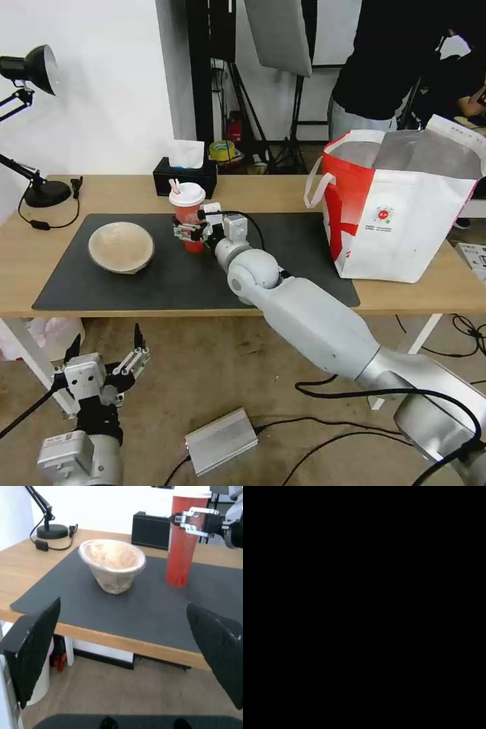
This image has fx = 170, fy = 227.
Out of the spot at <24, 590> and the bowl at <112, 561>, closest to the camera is the spot at <24, 590>.
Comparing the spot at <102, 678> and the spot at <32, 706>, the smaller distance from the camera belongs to the spot at <32, 706>.
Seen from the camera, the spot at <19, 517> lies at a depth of 961 mm.
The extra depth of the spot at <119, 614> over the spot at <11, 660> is 281 mm.
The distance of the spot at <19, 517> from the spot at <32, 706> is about 880 mm.
